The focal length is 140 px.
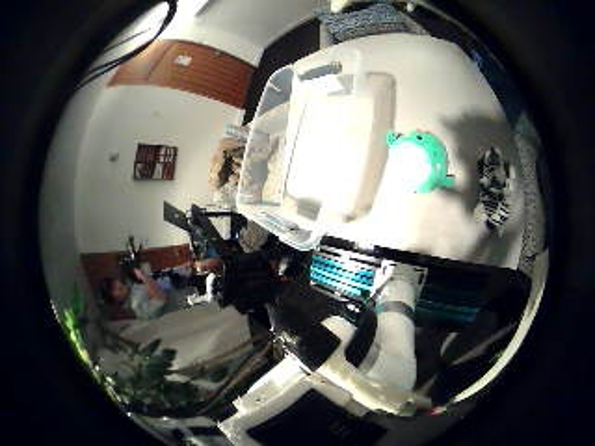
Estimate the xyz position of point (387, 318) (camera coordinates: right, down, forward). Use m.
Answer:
(0.163, 0.174, 0.183)

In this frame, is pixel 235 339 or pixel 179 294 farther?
pixel 235 339

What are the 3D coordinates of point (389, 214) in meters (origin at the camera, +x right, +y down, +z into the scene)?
(0.231, -0.012, 0.303)

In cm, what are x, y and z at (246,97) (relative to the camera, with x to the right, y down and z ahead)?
(-101.6, -256.9, 224.7)

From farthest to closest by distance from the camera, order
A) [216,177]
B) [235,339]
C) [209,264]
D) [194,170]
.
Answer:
[194,170] > [235,339] > [216,177] > [209,264]

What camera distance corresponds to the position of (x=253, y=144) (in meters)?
0.372

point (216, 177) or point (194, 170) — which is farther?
point (194, 170)

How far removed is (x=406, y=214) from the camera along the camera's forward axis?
0.276 metres

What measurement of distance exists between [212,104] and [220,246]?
8.678 ft

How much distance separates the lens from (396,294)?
24.3cm

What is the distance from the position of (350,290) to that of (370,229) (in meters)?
0.220

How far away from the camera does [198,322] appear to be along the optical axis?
157.3cm

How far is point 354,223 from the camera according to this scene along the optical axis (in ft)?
1.189

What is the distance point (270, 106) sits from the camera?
0.354 metres

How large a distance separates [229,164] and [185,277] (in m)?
0.906

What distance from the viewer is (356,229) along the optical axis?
360 mm

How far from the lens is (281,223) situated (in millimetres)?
329

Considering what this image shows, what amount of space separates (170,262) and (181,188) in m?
1.225

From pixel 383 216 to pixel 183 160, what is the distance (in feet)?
8.709

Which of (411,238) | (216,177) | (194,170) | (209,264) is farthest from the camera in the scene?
(194,170)

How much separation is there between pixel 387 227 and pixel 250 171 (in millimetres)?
406

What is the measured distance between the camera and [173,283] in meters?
0.762

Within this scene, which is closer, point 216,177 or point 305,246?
point 305,246
